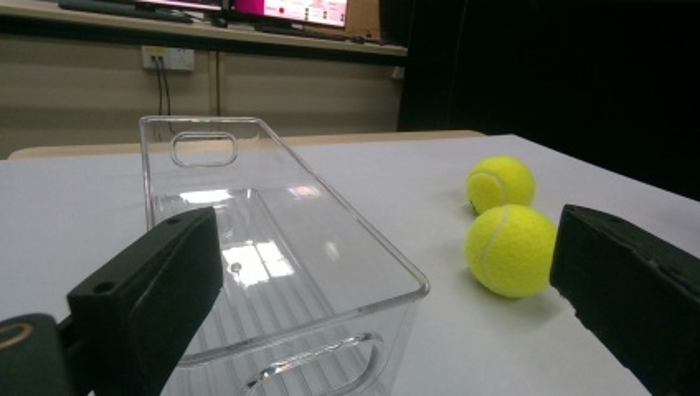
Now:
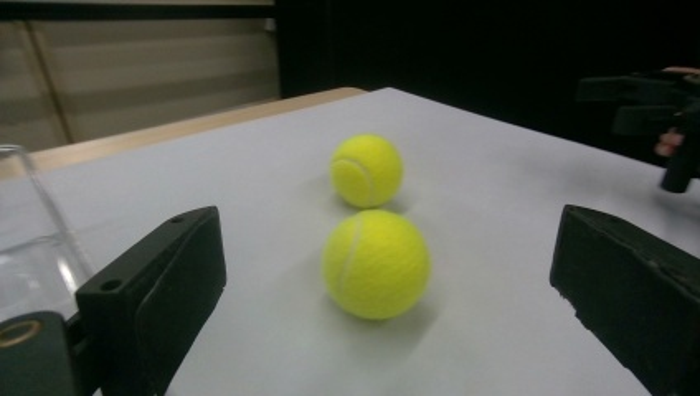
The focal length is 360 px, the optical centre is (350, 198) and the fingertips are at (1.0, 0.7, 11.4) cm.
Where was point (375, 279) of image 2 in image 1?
[517, 252]
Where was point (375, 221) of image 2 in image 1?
[520, 210]
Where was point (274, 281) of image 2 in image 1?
[418, 253]
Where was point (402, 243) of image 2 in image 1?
[543, 229]
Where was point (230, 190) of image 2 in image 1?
[374, 188]
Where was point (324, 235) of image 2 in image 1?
[458, 231]
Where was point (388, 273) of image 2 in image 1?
[530, 249]
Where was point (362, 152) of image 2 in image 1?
[501, 168]
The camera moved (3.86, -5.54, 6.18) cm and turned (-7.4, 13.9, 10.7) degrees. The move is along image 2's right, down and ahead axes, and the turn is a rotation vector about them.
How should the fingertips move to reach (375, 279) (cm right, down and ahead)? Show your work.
In image 1: (517, 252)
Lens distortion: small
Corrected for the turn = (517, 252) rotated by (7.4, -13.9, -10.7) degrees = (422, 181)
Shift in y = 181 - 279 = -98 px
Pixels from centre = 181 - 198 = -17 px
Depth = (focal length · move down - pixels from centre · move ahead) / shift = (360 · (-5.54) - (-17) · 6.18) / (-98) = (-1994.4 - (-105.06)) / (-98) = -1889.34 / (-98) = 19.3 cm
Right of the camera = (x - centre x) · depth / focal length = (375 - 350) · 19.3 / 360 = 1.3 cm
Down from the camera = (y - centre y) · depth / focal length = (279 - 198) · 19.3 / 360 = 4.3 cm
From the fingertips = (right, down, depth) - fingertips = (1.3, 4.3, 19.3) - (1.0, 0.7, 11.4) = (0.3, 3.6, 7.9) cm
Would the fingertips close on that exact spot? no
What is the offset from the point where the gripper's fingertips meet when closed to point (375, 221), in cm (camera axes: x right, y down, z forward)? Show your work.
In image 1: (520, 210)
Lens distortion: small
Corrected for the turn = (520, 210) rotated by (7.4, -13.9, -10.7) degrees = (419, 142)
Shift in y = 142 - 221 = -79 px
Pixels from centre = 142 - 198 = -56 px
Depth = (focal length · move down - pixels from centre · move ahead) / shift = (360 · (-5.54) - (-56) · 6.18) / (-79) = (-1994.4 - (-346.08)) / (-79) = -1648.32 / (-79) = 20.9 cm
Right of the camera = (x - centre x) · depth / focal length = (375 - 350) · 20.9 / 360 = 1.5 cm
Down from the camera = (y - centre y) · depth / focal length = (221 - 198) · 20.9 / 360 = 1.3 cm
From the fingertips = (right, down, depth) - fingertips = (1.5, 1.3, 20.9) - (1.0, 0.7, 11.4) = (0.5, 0.6, 9.5) cm
Would the fingertips close on that exact spot? no
